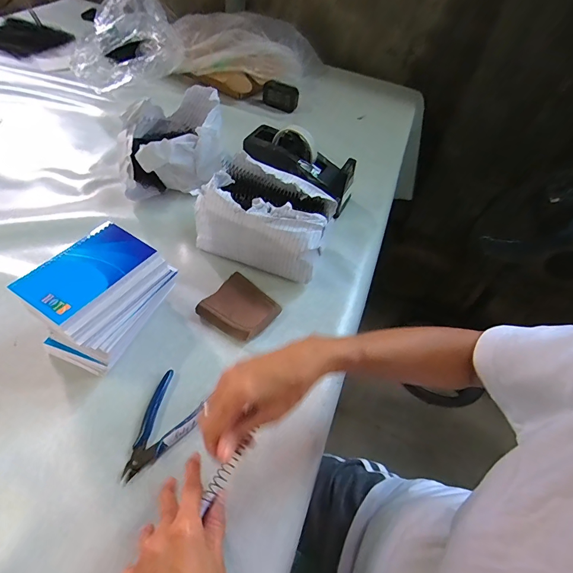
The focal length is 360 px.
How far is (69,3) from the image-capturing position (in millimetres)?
1223

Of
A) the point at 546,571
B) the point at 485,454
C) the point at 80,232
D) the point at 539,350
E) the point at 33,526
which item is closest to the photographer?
the point at 546,571

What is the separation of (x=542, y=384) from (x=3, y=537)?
48.9 centimetres

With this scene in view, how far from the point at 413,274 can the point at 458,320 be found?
0.400 meters

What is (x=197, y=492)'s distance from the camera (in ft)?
0.939

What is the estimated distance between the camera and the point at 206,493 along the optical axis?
0.292 m

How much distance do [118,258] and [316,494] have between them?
434mm

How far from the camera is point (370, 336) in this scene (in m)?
0.369

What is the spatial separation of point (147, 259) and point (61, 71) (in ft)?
2.679

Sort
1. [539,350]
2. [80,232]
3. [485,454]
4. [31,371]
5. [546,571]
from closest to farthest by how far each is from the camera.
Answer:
[546,571]
[539,350]
[31,371]
[80,232]
[485,454]

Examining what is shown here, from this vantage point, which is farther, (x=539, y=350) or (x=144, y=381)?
(x=144, y=381)

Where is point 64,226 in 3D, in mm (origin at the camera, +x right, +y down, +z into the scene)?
(-354, -95, 568)

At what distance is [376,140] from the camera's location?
1.223 m

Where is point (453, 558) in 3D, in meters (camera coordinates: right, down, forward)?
(0.133, 0.216, 0.283)

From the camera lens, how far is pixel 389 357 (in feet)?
1.167

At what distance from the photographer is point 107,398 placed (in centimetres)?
40.9

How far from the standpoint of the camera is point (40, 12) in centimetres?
125.9

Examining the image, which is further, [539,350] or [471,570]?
[539,350]

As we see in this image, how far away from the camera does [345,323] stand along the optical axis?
52.2cm

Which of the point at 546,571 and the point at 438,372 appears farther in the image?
the point at 438,372

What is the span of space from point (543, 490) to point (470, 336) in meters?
0.181

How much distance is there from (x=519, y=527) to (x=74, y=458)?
398mm

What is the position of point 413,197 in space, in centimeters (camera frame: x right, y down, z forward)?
(53.1, -37.4, 149.5)
